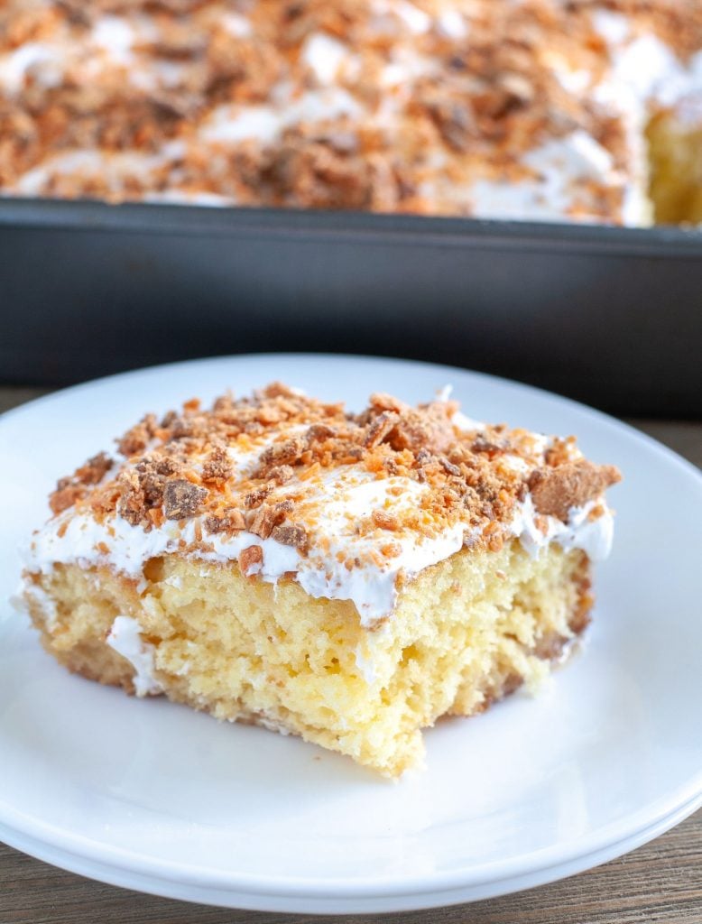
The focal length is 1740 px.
Along whichever side is longest, how long is the slice of cake? (Unit: cm) A rough figure will do.
Answer: 10
What's the distance from my viewpoint to the slice of cake? (Unit: cm) A rough figure will do.
Answer: 28
